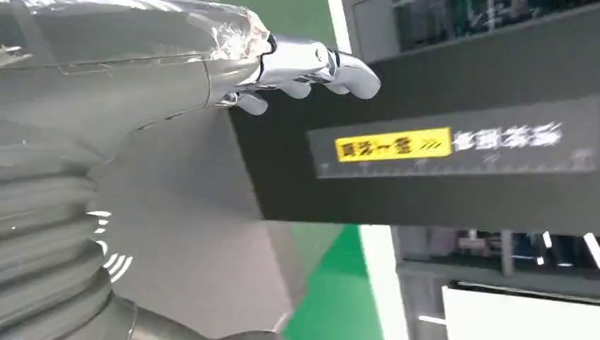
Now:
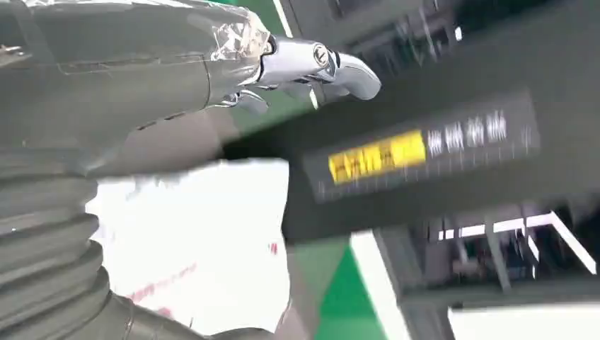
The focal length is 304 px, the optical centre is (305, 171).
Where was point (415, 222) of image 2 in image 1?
[423, 221]
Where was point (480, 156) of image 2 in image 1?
[516, 164]
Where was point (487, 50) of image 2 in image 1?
[562, 32]
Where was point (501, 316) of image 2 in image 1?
[496, 297]
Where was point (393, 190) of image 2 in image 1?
[404, 183]
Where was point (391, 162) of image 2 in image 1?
[408, 152]
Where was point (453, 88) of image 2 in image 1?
[503, 77]
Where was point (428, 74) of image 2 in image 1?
[474, 54]
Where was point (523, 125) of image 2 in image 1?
[583, 137]
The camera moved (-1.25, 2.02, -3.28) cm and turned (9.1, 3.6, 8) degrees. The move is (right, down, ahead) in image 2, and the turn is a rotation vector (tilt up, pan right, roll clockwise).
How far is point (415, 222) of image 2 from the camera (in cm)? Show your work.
Same point in image 1: (423, 221)
Lens distortion: small
Without the rotation = (423, 221) rotated by (-9.1, -3.6, -8) degrees = (414, 254)
Disparity in y = 254 - 222 = 32 px
Pixels from centre = 254 - 171 = 83 px
Depth = (focal length * move down - pixels from centre * move ahead) / disparity = (304 * 2.02 - 83 * (-3.28)) / 32 = (614.08 - (-272.24)) / 32 = 886.32 / 32 = 27.7 cm
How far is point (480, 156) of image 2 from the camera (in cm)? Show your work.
Same point in image 1: (516, 164)
Lens distortion: small
Without the rotation = (516, 164) rotated by (-9.1, -3.6, -8) degrees = (490, 185)
Disparity in y = 185 - 156 = 29 px
Pixels from centre = 185 - 171 = 14 px
Depth = (focal length * move down - pixels from centre * move ahead) / disparity = (304 * 2.02 - 14 * (-3.28)) / 29 = (614.08 - (-45.92)) / 29 = 660 / 29 = 22.8 cm
